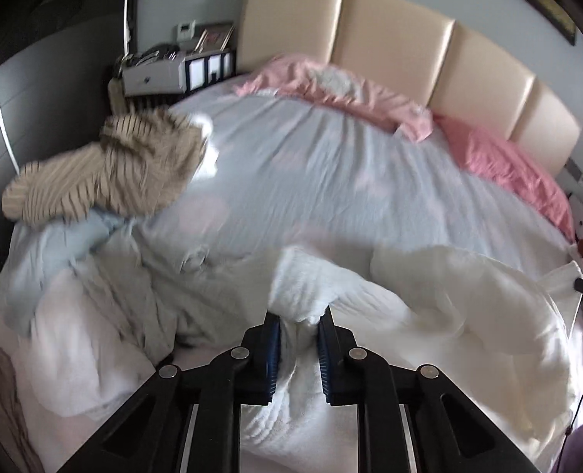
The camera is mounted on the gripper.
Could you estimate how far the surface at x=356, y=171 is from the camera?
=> Roughly 427 mm
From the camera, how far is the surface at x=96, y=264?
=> Roughly 190 mm
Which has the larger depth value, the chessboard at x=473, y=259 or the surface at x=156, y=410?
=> Not visible
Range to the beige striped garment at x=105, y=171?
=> Roughly 218 mm
